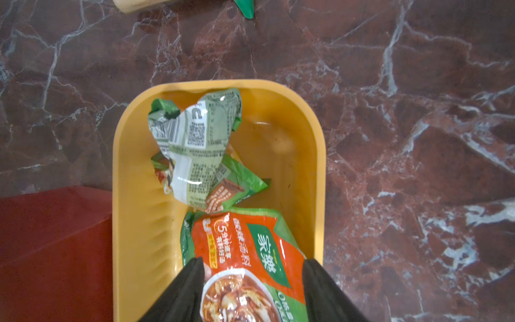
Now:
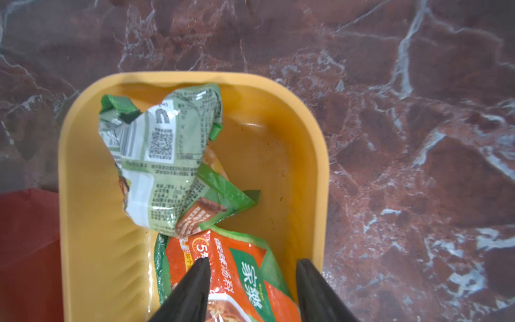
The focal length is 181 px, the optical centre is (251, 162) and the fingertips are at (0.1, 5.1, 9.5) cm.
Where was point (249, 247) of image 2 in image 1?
[264, 219]
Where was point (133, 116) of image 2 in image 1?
[175, 114]
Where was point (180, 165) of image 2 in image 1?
[210, 149]
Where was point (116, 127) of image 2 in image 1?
[163, 123]
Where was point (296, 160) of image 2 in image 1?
[300, 151]
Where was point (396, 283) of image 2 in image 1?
[395, 259]
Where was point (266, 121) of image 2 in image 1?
[275, 119]
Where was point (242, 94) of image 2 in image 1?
[256, 96]
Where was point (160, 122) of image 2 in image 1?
[195, 118]
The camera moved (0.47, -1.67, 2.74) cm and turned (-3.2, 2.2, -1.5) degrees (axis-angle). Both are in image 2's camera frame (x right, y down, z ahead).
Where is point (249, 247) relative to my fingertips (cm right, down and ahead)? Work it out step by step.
Match in image 1: (264, 219)
Lens distortion: small
Corrected for the turn = (264, 219) rotated by (3.2, -2.2, 1.5) degrees = (256, 208)
Disparity in y = 208 − 247 = -39 px
Pixels from centre = 208 − 162 = 46 px
Depth = (focal length × move down − pixels from centre × move ahead) / disparity = (181 × (-1.67) − 46 × 2.74) / (-39) = (-302.27 − 126.04) / (-39) = -428.31 / (-39) = 11.0 cm
Right of the camera ≈ -0.1 cm
Down from the camera ≈ 4.8 cm
From the fingertips = (right, down, depth) − fingertips = (-0.1, 4.8, 11.0) − (0.1, 5.1, 9.5) = (-0.2, -0.3, 1.5) cm
Between the fingers? maybe
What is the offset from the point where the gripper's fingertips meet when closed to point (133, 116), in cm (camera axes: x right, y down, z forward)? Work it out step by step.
Match in image 1: (175, 114)
Lens distortion: small
Corrected for the turn = (175, 114) rotated by (3.2, -2.2, 1.5) degrees = (167, 100)
Disparity in x = 167 − 133 = 34 px
Pixels from centre = 167 − 251 = -84 px
Depth = (focal length × move right − pixels from centre × move ahead) / disparity = (181 × 0.47 − (-84) × 2.74) / 34 = (85.07 − (-230.16)) / 34 = 315.23 / 34 = 9.3 cm
Right of the camera ≈ -6.0 cm
Down from the camera ≈ -2.2 cm
From the fingertips = (right, down, depth) − fingertips = (-6.0, -2.2, 9.3) − (0.1, 5.1, 9.5) = (-6.1, -7.3, -0.2) cm
Between the fingers? no
